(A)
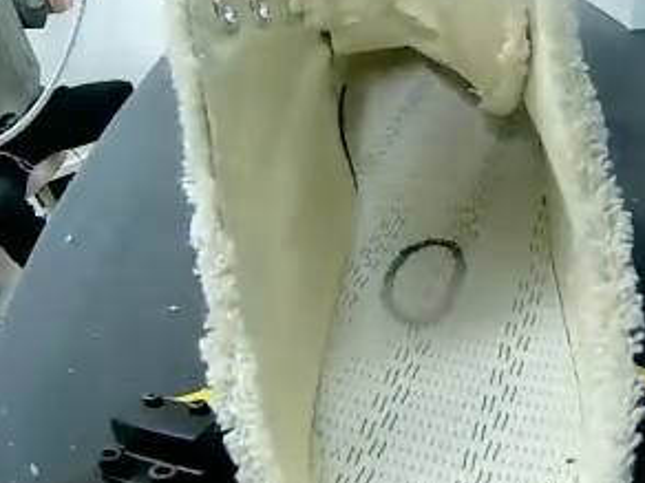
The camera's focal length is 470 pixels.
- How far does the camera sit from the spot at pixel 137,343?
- 15.9 centimeters
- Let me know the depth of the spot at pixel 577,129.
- 6.8 centimeters
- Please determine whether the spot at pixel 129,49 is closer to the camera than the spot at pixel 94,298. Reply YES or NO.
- NO
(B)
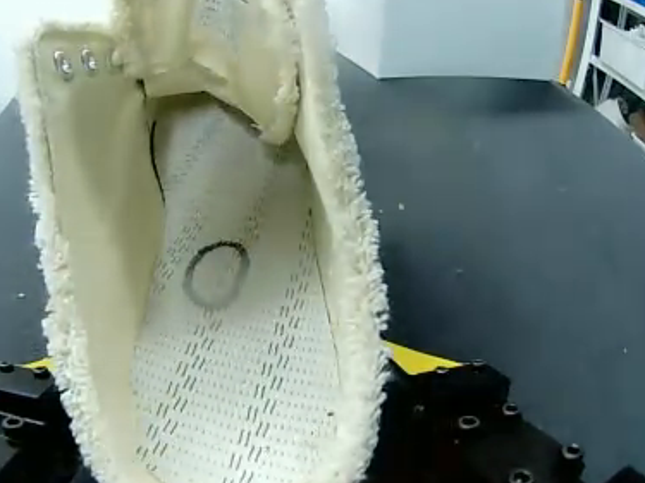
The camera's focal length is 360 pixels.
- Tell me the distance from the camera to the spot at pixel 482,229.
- 17.4 centimeters
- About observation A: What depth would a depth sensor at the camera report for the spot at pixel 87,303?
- 18.4 centimeters
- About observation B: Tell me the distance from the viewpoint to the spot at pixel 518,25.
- 30.8 centimeters
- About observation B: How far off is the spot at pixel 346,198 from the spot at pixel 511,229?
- 13.8 centimeters
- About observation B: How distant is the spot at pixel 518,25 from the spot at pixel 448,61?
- 11.6 centimeters
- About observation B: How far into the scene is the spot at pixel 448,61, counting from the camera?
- 31.3 centimeters
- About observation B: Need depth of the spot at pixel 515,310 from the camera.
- 14.1 centimeters
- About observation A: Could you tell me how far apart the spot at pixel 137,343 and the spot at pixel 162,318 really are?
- 1.3 centimeters
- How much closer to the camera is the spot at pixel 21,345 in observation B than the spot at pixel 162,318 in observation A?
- 6.3 centimeters
